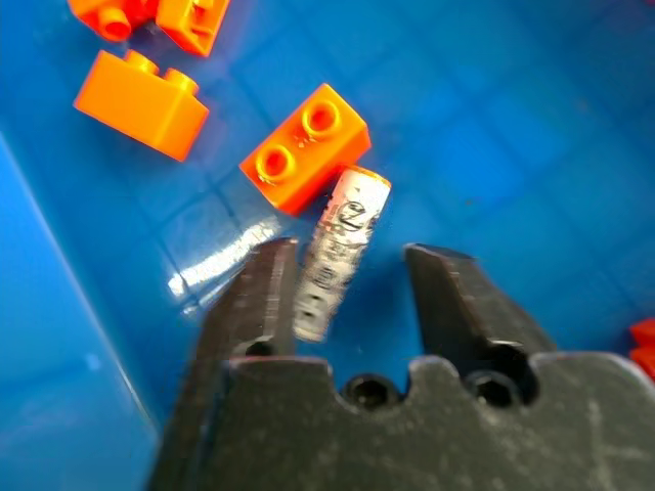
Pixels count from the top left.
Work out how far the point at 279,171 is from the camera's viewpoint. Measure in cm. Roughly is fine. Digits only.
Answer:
10
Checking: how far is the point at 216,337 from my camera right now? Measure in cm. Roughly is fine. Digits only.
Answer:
7
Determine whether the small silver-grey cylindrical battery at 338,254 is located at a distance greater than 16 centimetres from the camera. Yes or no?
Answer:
No.
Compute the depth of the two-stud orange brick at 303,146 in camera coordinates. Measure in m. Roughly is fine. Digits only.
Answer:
0.10
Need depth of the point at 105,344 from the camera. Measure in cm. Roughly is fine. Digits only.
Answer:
12
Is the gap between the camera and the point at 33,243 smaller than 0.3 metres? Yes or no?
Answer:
Yes.
